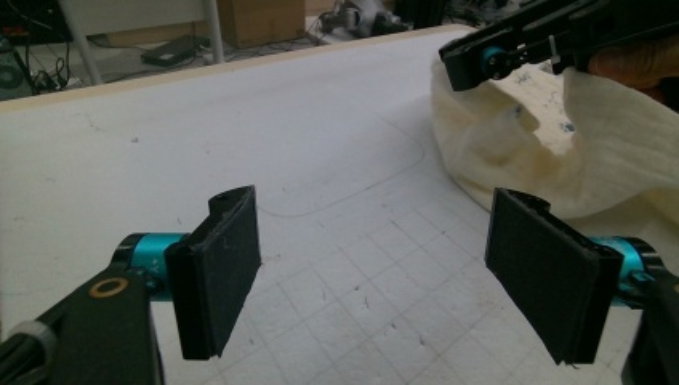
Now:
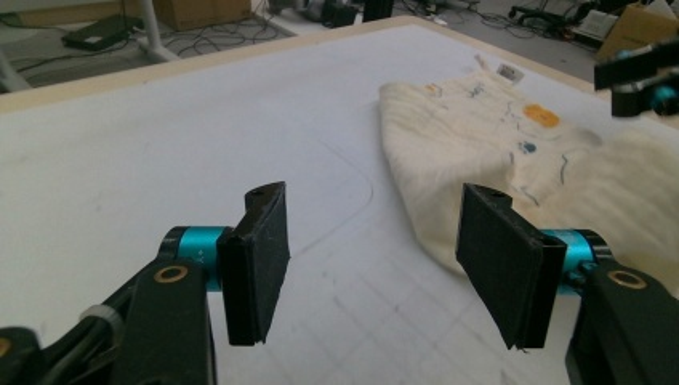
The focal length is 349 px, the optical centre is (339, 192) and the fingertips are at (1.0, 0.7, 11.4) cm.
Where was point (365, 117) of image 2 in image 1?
[419, 100]
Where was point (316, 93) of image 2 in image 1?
[374, 82]
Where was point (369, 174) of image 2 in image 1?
[421, 140]
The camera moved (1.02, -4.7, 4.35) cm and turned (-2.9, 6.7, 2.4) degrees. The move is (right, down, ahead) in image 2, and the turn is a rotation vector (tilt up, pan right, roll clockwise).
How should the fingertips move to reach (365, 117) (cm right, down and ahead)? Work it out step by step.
In image 1: (419, 100)
Lens distortion: small
With the camera's turn undone = (419, 100) rotated by (2.9, -6.7, -2.4) degrees = (374, 80)
Shift in y = 80 − 117 = -37 px
Pixels from centre = 80 − 192 = -112 px
Depth = (focal length × move down − pixels from centre × move ahead) / shift = (349 × (-4.7) − (-112) × 4.35) / (-37) = (-1640.3 − (-487.2)) / (-37) = -1153.1 / (-37) = 31.2 cm
Right of the camera = (x − centre x) × depth / focal length = (365 − 339) × 31.2 / 349 = 2.3 cm
Down from the camera = (y − centre y) × depth / focal length = (117 − 192) × 31.2 / 349 = -6.7 cm
Offset = (right, down, depth) − fingertips = (2.3, -6.7, 31.2) − (1.0, 0.7, 11.4) = (1.3, -7.4, 19.8) cm
Would closing now pinch that exact spot? no
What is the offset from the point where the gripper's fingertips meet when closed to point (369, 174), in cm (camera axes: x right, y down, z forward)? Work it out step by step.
In image 1: (421, 140)
Lens distortion: small
With the camera's turn undone = (421, 140) rotated by (2.9, -6.7, -2.4) degrees = (377, 120)
Shift in y = 120 − 174 = -54 px
Pixels from centre = 120 − 192 = -72 px
Depth = (focal length × move down − pixels from centre × move ahead) / shift = (349 × (-4.7) − (-72) × 4.35) / (-54) = (-1640.3 − (-313.2)) / (-54) = -1327.1 / (-54) = 24.6 cm
Right of the camera = (x − centre x) × depth / focal length = (369 − 339) × 24.6 / 349 = 2.1 cm
Down from the camera = (y − centre y) × depth / focal length = (174 − 192) × 24.6 / 349 = -1.3 cm
Offset = (right, down, depth) − fingertips = (2.1, -1.3, 24.6) − (1.0, 0.7, 11.4) = (1.1, -2.0, 13.2) cm
Would closing now pinch that exact spot? no
